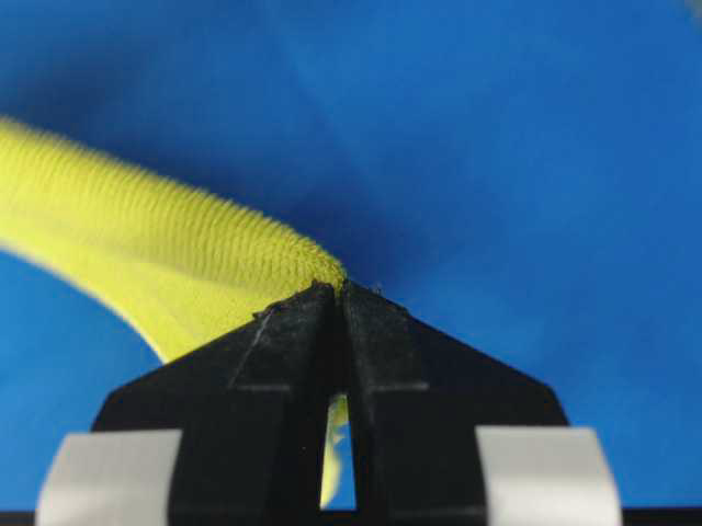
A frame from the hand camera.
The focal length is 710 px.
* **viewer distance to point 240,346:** 10 cm
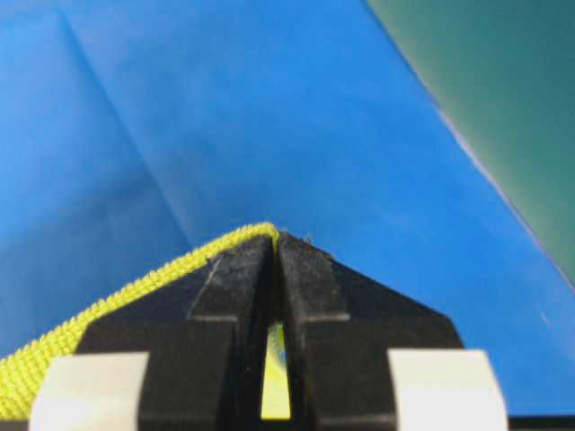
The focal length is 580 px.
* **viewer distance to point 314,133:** 35 cm
